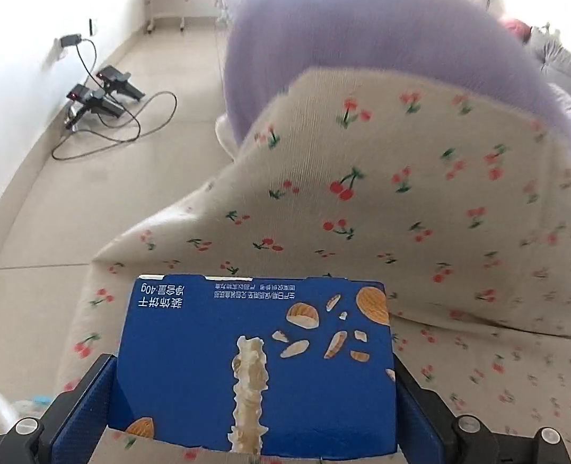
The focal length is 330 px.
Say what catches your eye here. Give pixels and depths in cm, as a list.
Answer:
- flat blue biscuit box (254, 360): 7.9 cm
- cherry-print cloth (418, 207): 16.1 cm

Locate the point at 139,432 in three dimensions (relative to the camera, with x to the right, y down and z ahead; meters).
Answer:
(-0.038, 0.053, 0.068)

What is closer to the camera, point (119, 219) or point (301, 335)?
point (301, 335)

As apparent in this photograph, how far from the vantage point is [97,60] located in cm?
118.6

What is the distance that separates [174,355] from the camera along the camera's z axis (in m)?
0.08

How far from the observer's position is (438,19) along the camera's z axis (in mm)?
144

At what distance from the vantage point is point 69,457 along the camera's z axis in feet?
0.16

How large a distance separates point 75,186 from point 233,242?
0.78 meters

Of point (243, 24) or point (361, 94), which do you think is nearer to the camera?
point (361, 94)

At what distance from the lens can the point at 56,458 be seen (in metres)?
0.04

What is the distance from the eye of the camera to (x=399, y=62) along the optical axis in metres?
0.15

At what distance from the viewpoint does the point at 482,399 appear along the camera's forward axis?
186 mm

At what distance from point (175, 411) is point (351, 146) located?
0.13m

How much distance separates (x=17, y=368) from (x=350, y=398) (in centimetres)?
61.3

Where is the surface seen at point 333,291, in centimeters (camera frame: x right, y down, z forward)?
(1.4, 1.7, 9.1)

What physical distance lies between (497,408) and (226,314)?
231mm

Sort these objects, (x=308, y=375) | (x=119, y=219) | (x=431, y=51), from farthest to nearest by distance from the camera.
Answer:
1. (x=119, y=219)
2. (x=431, y=51)
3. (x=308, y=375)

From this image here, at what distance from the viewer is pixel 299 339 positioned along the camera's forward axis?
0.270 feet
